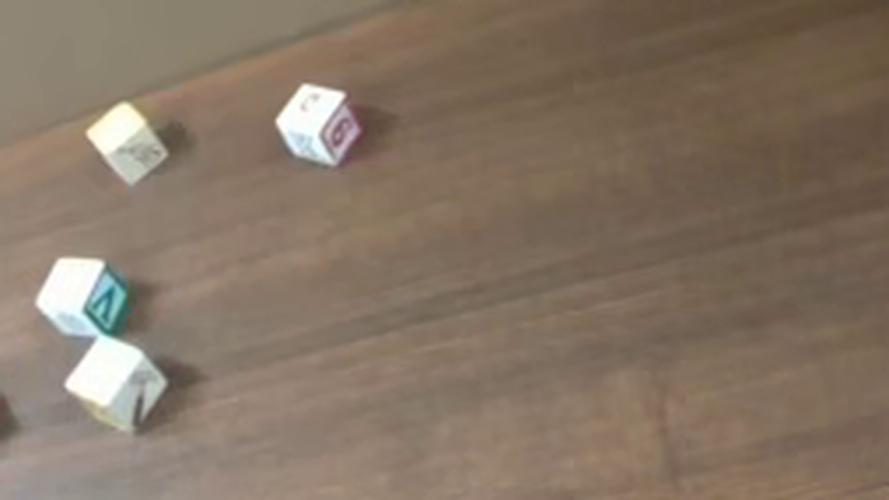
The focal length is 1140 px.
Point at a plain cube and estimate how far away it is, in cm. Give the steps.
Pixel: (82, 295)
Edges: (40, 297), (127, 297)
Span in pixels = 127 - 40 = 87 px
True span ≈ 4.4 cm
Depth = focal length × true span / span in pixels = 1140 × 4.4 / 87 = 57.7 cm
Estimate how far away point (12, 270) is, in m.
0.655
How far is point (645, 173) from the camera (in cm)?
53.7
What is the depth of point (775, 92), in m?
0.541
